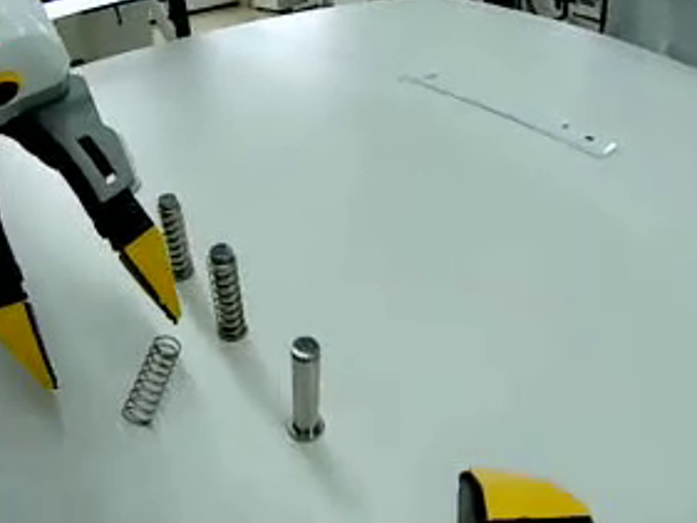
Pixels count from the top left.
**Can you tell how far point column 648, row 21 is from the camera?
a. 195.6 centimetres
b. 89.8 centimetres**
b. 89.8 centimetres

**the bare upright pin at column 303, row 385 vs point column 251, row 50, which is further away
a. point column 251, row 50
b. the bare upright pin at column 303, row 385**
a. point column 251, row 50

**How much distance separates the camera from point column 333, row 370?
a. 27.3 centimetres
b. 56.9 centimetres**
a. 27.3 centimetres

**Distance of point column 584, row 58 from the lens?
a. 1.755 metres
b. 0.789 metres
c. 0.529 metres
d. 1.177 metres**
b. 0.789 metres

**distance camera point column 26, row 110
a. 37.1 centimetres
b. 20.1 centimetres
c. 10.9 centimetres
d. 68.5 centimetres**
b. 20.1 centimetres

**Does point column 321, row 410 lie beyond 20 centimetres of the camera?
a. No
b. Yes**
b. Yes

